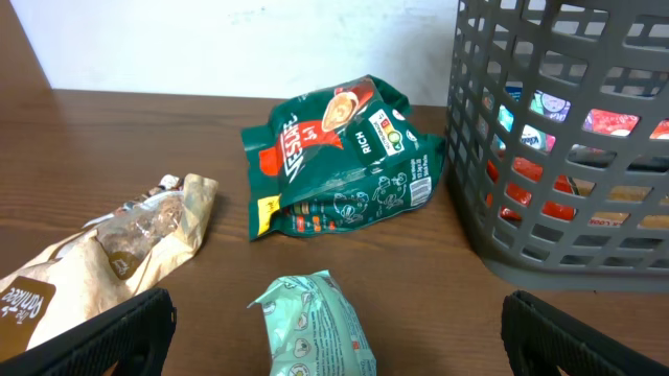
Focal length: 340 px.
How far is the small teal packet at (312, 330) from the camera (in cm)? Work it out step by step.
Physical span ≈ 5.9 cm
Endpoints: (269, 344), (356, 317)
Span in the image = sqrt((356 - 269)^2 + (344 - 317)^2) = 91 px
Distance from the camera = focal length * physical span / span in the image = 340 * 5.9 / 91 = 22.0 cm
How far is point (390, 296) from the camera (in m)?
0.285
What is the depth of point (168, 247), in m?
0.298
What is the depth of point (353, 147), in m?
0.318
